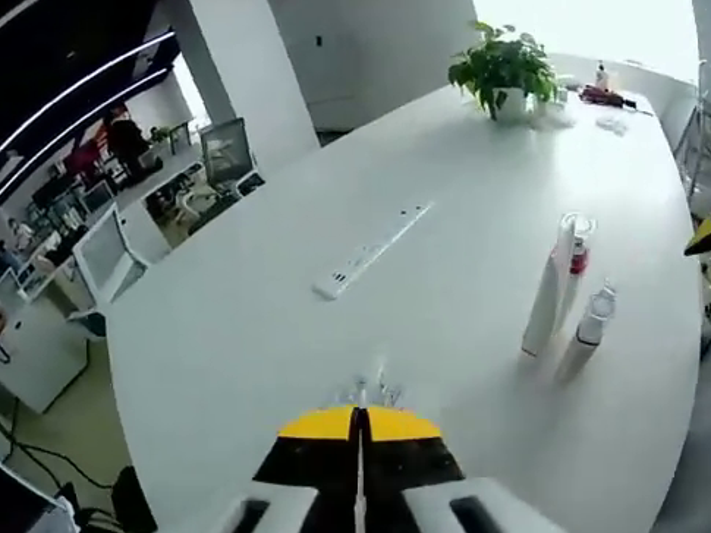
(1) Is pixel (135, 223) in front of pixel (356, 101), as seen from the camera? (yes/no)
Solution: yes
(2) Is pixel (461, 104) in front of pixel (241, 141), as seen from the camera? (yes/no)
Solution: yes
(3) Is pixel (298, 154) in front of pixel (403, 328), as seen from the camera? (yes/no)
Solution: no
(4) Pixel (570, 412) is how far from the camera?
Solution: around 0.25 m
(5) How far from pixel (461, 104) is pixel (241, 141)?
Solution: around 1.39 m
